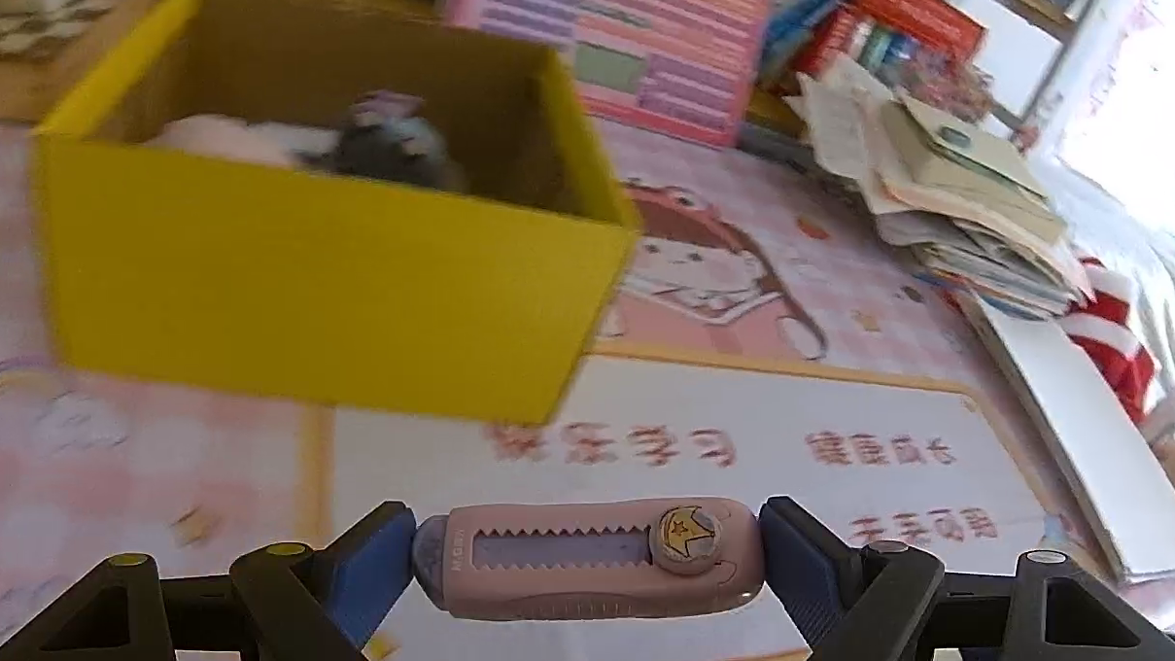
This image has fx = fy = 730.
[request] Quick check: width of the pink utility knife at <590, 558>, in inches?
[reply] 1 in.
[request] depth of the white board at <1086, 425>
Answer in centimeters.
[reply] 55 cm.
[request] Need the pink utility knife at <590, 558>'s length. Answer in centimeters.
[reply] 7 cm.
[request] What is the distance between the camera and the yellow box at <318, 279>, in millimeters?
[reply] 264 mm.
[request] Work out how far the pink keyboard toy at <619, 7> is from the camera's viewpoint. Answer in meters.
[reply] 0.65 m.
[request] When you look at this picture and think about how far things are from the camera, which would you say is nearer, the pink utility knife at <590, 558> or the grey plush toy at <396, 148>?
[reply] The pink utility knife.
